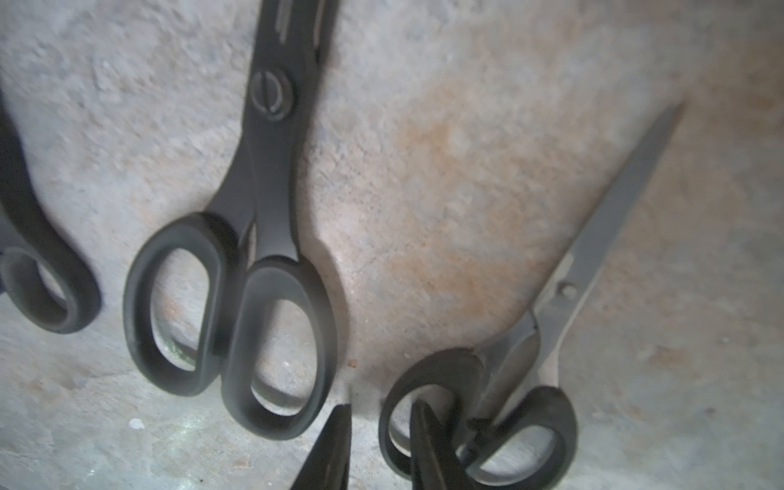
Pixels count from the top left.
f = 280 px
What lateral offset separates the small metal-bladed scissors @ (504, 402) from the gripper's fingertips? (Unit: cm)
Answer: 3.7 cm right.
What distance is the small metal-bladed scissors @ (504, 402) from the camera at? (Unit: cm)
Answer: Around 8.5 cm.
